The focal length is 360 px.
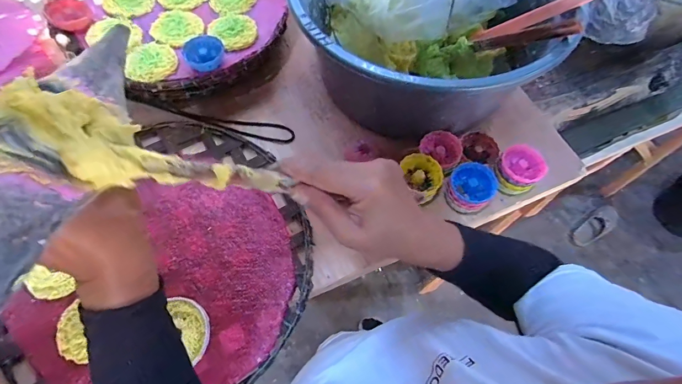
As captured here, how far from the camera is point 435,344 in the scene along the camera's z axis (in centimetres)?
31.3

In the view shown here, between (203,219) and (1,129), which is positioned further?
(203,219)

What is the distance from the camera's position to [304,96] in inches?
24.82

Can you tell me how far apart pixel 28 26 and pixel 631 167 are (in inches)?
73.17

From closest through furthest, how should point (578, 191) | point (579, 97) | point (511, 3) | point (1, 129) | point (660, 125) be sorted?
point (1, 129)
point (511, 3)
point (579, 97)
point (660, 125)
point (578, 191)

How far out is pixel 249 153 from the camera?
1.836 feet

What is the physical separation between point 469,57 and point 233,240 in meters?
0.464

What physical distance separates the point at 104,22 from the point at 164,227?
1.134ft

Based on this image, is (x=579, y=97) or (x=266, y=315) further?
(x=579, y=97)

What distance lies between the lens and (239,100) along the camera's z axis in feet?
2.025

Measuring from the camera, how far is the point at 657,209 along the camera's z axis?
146.0 centimetres

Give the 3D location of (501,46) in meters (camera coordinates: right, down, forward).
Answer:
(0.247, -0.224, 0.561)

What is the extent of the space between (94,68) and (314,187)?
7.00 inches

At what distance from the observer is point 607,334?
0.772 feet

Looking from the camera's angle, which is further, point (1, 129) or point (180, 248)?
point (180, 248)

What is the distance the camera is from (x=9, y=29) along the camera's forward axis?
1.927ft

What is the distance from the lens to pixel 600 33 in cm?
52.1

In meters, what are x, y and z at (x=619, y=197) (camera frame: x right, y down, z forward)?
(1.142, 0.021, 1.495)

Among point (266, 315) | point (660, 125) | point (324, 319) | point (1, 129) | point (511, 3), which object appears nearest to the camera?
point (1, 129)

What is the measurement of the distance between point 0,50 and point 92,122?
1.718 feet

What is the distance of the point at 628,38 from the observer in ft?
1.652

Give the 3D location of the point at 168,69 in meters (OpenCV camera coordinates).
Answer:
(-0.258, -0.183, 0.545)

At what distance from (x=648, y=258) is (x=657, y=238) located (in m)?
0.092
